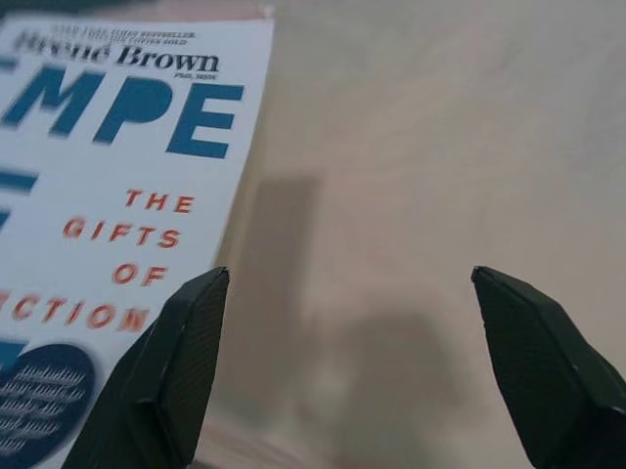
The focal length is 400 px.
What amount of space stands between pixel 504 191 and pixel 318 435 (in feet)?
0.699

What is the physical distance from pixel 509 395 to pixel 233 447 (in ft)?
0.771

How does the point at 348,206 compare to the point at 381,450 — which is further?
the point at 348,206

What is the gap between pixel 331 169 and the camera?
0.374 m

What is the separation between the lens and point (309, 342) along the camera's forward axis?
0.944ft

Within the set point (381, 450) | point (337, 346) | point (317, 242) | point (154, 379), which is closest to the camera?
point (154, 379)

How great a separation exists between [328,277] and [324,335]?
4.7 cm

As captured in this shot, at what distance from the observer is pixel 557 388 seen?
0.238 feet

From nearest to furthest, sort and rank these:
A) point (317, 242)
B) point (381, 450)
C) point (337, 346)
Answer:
point (381, 450)
point (337, 346)
point (317, 242)

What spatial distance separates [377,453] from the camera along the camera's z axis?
0.235 m

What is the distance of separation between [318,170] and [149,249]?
0.825 ft

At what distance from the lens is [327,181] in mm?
368

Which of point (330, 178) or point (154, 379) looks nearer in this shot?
point (154, 379)

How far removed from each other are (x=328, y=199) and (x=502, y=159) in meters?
0.144

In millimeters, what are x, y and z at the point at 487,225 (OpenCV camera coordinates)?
(123, -5, 284)

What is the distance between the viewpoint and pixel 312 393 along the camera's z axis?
10.55 inches

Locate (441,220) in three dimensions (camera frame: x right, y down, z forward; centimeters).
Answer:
(9.6, -0.9, 30.2)

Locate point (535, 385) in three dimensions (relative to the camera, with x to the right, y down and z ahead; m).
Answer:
(0.044, 0.030, 0.079)

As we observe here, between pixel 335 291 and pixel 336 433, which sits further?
pixel 335 291

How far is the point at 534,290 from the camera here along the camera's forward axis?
0.089 meters

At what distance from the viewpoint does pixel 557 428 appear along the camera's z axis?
7.2cm

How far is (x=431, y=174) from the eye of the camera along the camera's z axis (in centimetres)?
32.8

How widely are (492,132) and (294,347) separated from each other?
0.233m
